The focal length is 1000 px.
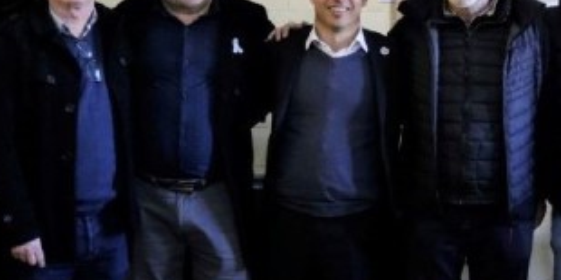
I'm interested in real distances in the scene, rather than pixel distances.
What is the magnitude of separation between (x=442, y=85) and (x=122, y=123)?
94 cm

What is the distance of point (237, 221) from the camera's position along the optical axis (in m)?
3.00

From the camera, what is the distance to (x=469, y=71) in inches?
117

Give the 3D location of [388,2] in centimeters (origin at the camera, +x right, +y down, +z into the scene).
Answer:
(43, -55, 414)

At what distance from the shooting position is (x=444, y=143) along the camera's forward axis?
298 cm

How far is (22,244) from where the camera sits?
2701mm

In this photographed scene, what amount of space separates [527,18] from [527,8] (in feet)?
0.12

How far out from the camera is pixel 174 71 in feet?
9.68

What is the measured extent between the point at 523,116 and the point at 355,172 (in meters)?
0.51

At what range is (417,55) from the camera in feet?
10.0

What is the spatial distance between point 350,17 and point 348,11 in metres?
0.02

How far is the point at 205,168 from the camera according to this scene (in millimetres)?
2964

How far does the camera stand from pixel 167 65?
2951 millimetres

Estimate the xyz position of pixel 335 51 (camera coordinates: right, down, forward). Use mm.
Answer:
(161, -261, 3015)

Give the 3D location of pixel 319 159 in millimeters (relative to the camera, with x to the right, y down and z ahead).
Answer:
(113, 60, 2969)

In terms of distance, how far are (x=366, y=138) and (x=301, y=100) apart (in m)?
0.22

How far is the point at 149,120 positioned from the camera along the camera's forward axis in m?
2.95

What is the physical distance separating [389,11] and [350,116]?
4.15ft
